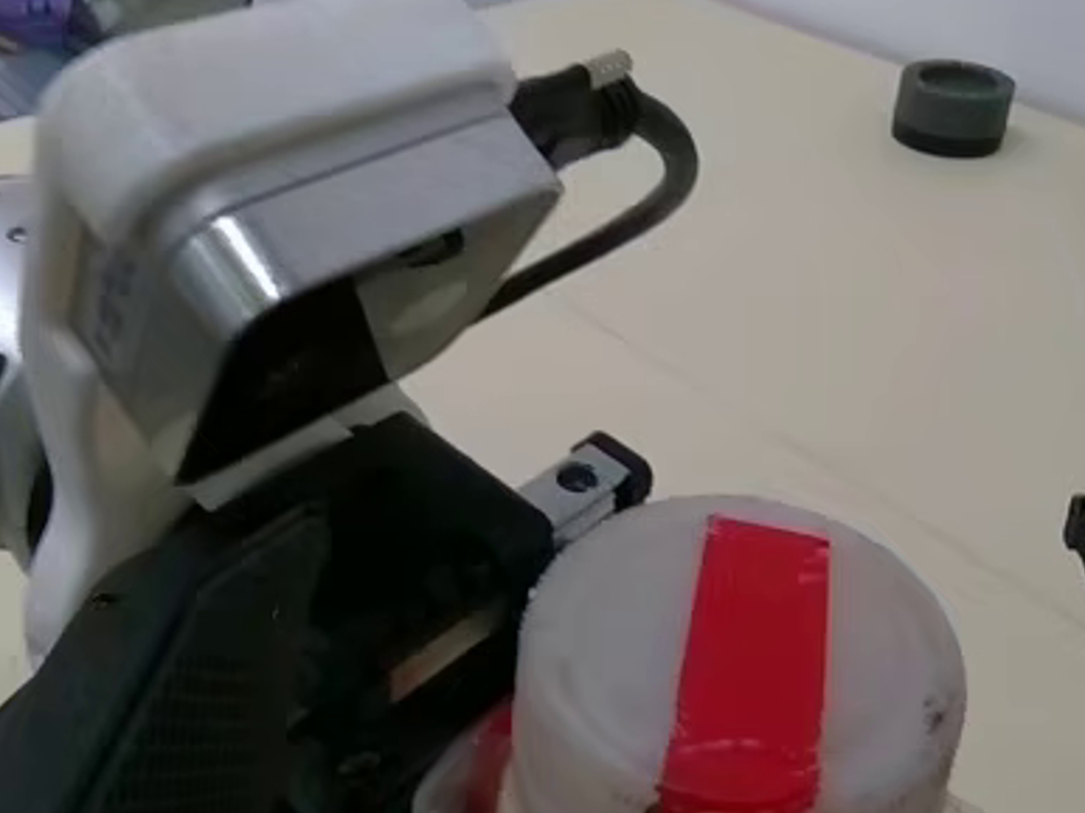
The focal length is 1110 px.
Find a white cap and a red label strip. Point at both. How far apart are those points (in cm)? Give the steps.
White cap: at (743, 690), depth ≈ 8.9 cm
Red label strip: at (743, 755), depth ≈ 8.5 cm
Gap across the image ≈ 0.4 cm
Depth gap = 8.9 - 8.5 = 0.4 cm
Total distance = √(gap across the image² + depth gap²) = √(0.4² + 0.4²) = 0.6 cm
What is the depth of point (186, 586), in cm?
7.6
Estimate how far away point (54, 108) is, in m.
0.092
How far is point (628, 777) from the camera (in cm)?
8.5
